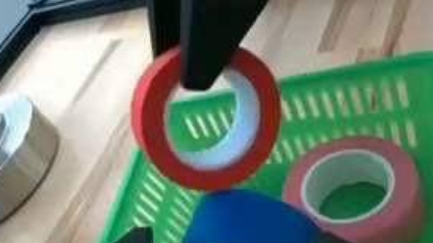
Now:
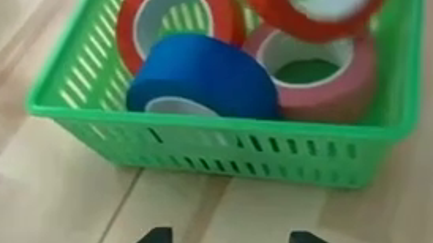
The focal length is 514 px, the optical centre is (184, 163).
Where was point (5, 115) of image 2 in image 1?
out of view
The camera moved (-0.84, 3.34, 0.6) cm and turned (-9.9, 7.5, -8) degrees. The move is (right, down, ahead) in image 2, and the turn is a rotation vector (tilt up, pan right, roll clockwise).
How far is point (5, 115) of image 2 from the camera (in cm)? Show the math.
Match in image 1: out of view, so can't triangulate
Estimated depth: about 29.9 cm
